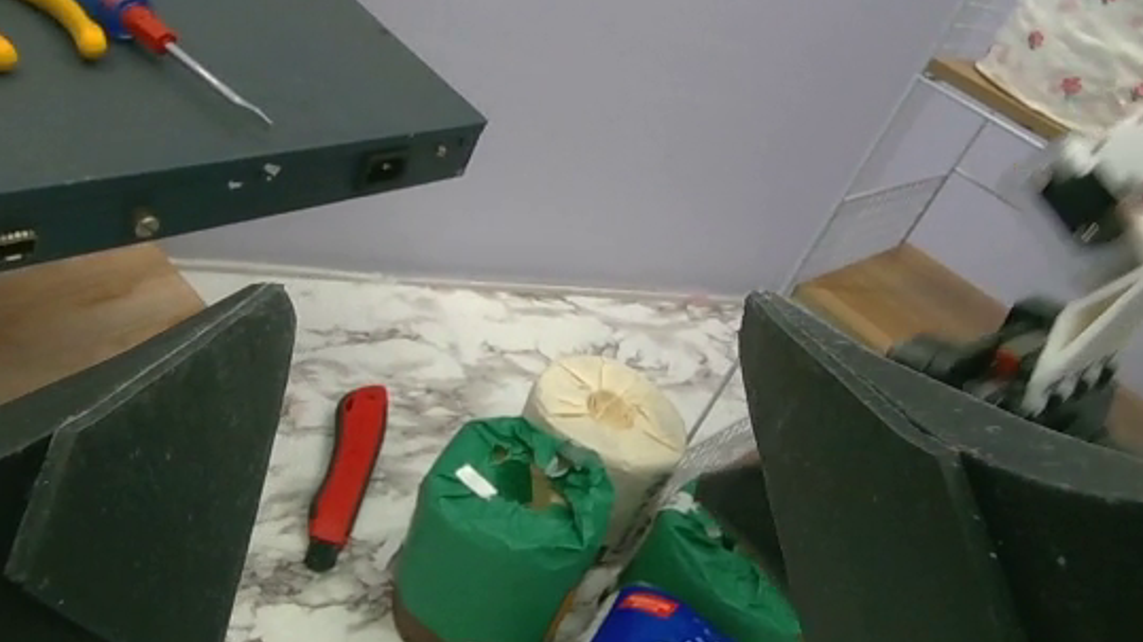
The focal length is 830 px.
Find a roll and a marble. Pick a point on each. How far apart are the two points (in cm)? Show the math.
Roll: pixel (588, 399), depth ≈ 59.8 cm
Marble: pixel (456, 354), depth ≈ 76.1 cm
Gap in the image plane ≈ 11.2 cm
Depth gap = 76.1 − 59.8 = 16.3 cm
Straight-line distance = √(gap in the image plane² + depth gap²) = √(11.2² + 16.3²) = 19.8 cm
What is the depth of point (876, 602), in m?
0.091
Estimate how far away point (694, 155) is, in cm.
88.6
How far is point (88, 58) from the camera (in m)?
0.373
